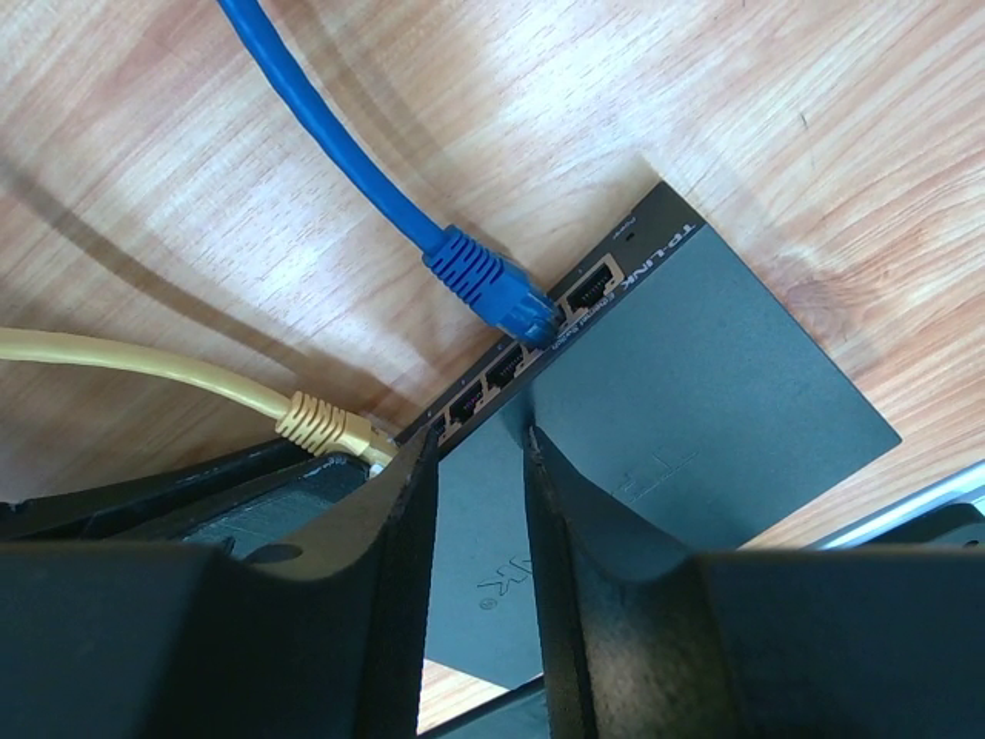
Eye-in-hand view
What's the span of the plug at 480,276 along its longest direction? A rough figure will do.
3 cm.

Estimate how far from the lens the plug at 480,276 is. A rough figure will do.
13 cm.

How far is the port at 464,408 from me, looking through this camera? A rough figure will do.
16 cm.

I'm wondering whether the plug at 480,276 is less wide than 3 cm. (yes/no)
Yes.

